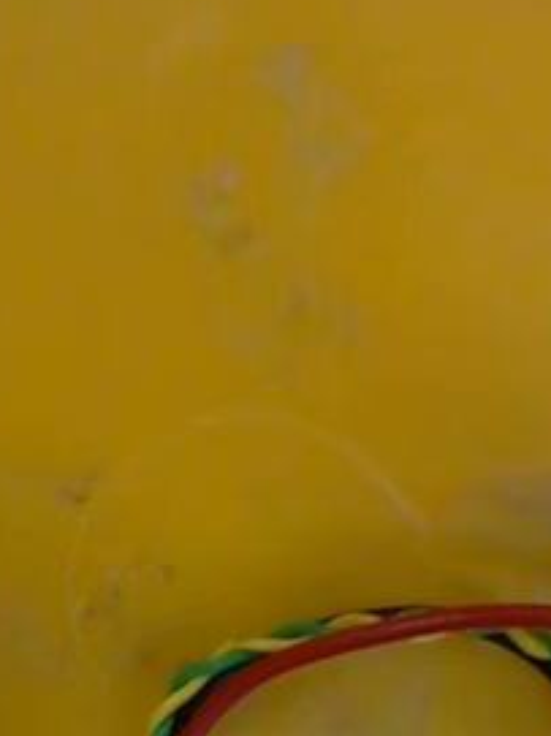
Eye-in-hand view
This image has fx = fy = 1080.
* **the surface at (416, 723) depth from viewpoint:** 0.094 m.
* **d(the surface at (522, 199), the surface at (416, 723)):** 0.046 m.
* **viewer distance to the surface at (522, 199):** 0.086 m.
* **the surface at (424, 262) ↔ the surface at (267, 517) distance:** 0.024 m.
* **the surface at (305, 215) depth:** 0.086 m.
* **sensor-to-surface at (267, 517) distance:** 0.091 m.
* **distance from camera to the surface at (42, 96):** 0.085 m.
